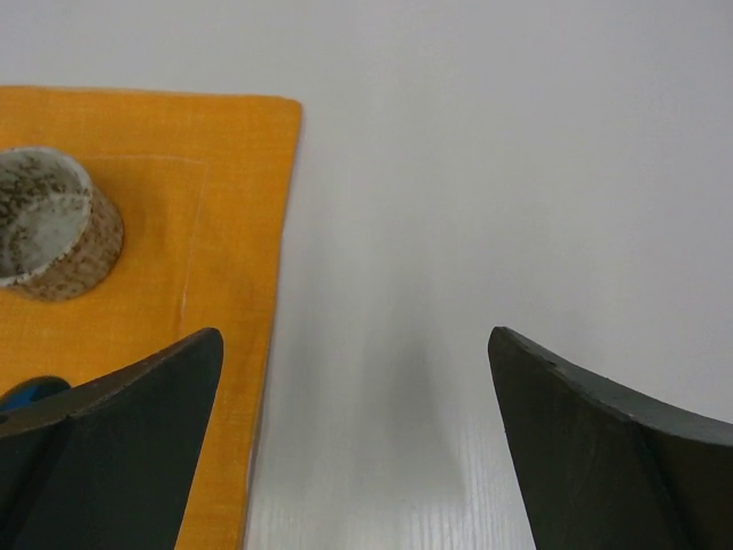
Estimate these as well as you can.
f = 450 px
1. Can you tell me whether the cup at 47,224 or point 692,495 is closer to the camera?
(a) point 692,495
(b) the cup at 47,224
a
2. How far is point 581,497 from me, looking through this camera?
(a) 15.9 centimeters
(b) 9.0 centimeters
b
3. What distance separates the cup at 47,224 from point 581,497?
(a) 26.9 centimeters
(b) 14.7 centimeters
a
4. What's the z-distance of point 254,160 from the camera?
(a) 17.9 centimeters
(b) 36.7 centimeters
(c) 25.6 centimeters
(d) 12.5 centimeters
c
5. Point 426,525 or point 278,227: which one is nearer the camera?
(a) point 426,525
(b) point 278,227
a
6. Work out how far point 692,495 is from point 426,525.
(a) 8.8 centimeters
(b) 16.2 centimeters
b
